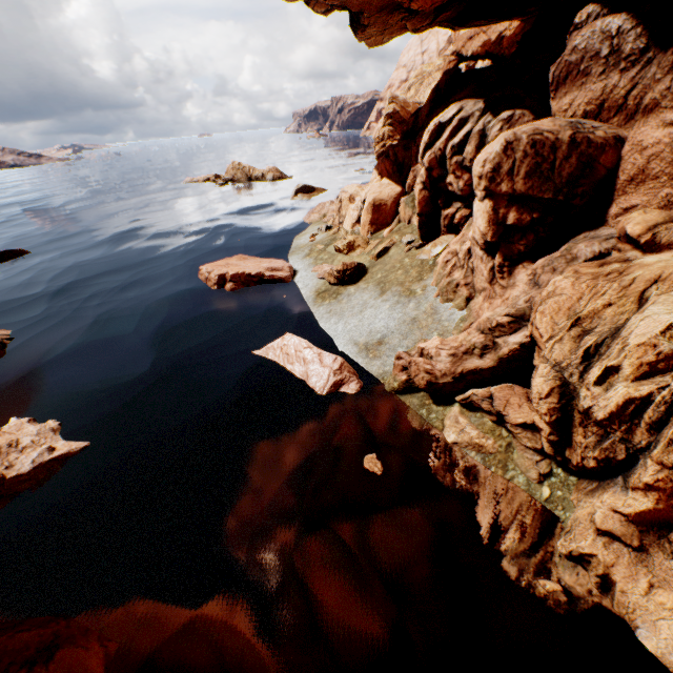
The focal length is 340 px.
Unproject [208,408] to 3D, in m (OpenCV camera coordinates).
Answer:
(-3.57, 2.02, 9.41)

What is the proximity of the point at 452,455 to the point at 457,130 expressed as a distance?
9844 mm

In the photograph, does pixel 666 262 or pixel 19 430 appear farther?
pixel 19 430

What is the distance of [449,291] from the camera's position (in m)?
10.0

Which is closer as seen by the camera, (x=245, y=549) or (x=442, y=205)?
(x=245, y=549)

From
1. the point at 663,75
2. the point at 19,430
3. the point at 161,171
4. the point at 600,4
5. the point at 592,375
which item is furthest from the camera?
the point at 161,171

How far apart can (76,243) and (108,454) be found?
24853mm

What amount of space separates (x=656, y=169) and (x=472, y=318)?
4.49 m

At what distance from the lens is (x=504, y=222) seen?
23.7ft

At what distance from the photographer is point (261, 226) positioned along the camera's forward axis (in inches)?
1011

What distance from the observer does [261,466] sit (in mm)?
7691

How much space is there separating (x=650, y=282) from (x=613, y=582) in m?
4.58

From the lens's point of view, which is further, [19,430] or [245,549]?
[19,430]

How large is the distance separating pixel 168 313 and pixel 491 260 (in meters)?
12.8

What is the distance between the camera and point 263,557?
6051 millimetres

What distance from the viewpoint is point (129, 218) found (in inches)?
1260

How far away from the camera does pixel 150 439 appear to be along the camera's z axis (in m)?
8.64

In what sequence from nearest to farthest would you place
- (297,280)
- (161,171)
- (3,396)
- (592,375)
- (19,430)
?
(592,375) < (19,430) < (3,396) < (297,280) < (161,171)

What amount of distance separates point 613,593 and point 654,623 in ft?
1.58

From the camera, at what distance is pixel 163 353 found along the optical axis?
11.9 metres

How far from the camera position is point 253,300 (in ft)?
49.4

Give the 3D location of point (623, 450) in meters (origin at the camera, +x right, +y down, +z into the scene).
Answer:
(4.15, 1.65, 4.88)

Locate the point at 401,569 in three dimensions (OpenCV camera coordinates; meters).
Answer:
(1.11, 3.98, 5.75)
